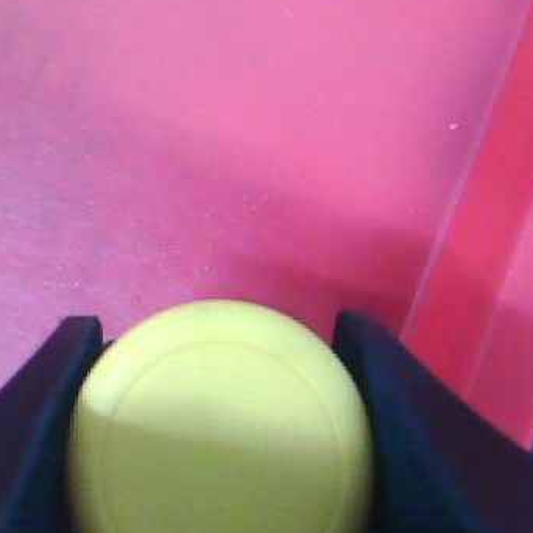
Q1. The gripper tips — how far from the red tray? Answer in a sentence.
A1. Distance is 10.7 cm.

